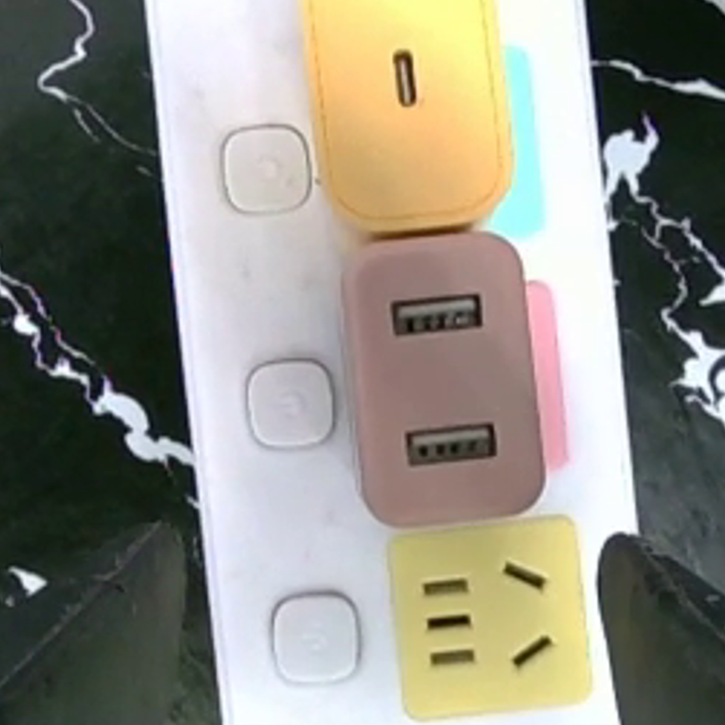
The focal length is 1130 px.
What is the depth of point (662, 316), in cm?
23.1
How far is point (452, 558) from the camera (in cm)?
19.9
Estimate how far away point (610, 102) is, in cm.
23.0
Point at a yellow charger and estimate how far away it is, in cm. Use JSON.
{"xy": [405, 50], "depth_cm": 15.8}
